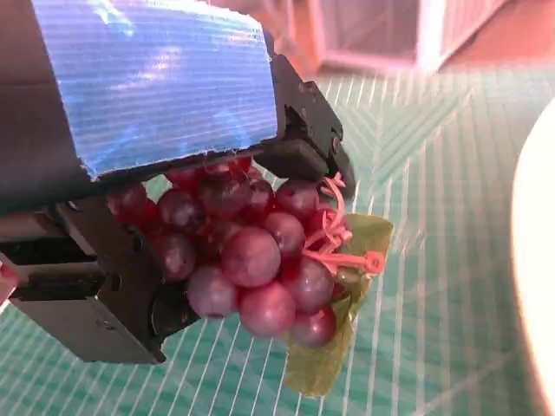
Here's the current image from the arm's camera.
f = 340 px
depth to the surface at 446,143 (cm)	23.7
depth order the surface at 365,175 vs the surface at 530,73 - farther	surface at 530,73
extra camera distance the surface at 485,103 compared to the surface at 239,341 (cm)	8.4
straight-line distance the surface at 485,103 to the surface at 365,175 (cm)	11.6
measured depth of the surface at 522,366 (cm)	13.9
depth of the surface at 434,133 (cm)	24.7
